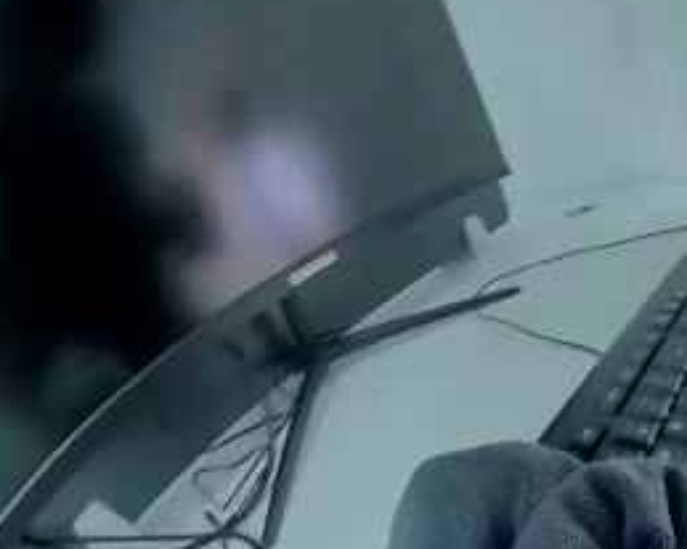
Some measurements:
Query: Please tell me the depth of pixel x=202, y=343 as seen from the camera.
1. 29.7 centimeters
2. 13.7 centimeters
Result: 1.
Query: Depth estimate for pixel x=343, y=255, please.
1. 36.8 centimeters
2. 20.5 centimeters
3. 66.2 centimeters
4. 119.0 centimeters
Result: 1.
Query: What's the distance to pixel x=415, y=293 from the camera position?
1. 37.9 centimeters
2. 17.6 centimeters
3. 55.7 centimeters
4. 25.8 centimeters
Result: 3.
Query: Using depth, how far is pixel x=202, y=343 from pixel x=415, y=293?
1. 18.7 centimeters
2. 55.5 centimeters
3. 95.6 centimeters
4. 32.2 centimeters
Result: 4.
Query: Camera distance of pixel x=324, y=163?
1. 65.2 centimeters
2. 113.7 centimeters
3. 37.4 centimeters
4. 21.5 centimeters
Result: 3.
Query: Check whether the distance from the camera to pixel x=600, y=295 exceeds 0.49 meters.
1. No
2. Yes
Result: 1.
